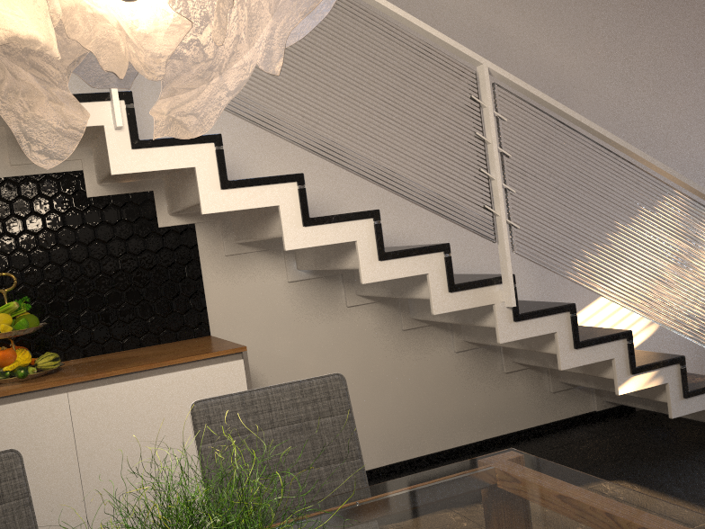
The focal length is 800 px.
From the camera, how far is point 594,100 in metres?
4.68

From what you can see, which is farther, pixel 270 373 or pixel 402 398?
pixel 402 398

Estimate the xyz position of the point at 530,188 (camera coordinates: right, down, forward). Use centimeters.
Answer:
(74, -32, 334)

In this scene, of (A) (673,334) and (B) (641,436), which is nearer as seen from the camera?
(B) (641,436)

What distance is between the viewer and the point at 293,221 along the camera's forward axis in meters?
2.98

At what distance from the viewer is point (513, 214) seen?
331 centimetres

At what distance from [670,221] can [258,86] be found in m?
1.99

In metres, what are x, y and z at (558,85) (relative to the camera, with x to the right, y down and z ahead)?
(1.17, -1.02, 4.58)

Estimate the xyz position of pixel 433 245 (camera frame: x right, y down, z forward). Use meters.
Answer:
(0.33, -0.08, 3.21)

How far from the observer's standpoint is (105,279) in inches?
139

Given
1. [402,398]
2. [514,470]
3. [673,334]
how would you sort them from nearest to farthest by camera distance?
[514,470]
[402,398]
[673,334]

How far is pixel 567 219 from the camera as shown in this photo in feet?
11.2

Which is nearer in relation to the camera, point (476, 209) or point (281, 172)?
point (476, 209)

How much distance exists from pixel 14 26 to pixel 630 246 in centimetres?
302

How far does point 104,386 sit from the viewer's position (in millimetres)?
2966

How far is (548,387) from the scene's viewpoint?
454cm

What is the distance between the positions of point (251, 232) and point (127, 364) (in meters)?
0.80

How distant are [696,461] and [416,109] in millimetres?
2155

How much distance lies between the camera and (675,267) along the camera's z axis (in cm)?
366

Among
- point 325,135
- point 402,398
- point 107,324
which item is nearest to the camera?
point 325,135

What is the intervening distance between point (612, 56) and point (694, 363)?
1.94 meters

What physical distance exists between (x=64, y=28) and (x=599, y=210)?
2723mm

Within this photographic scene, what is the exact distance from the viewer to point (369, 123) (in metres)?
3.05
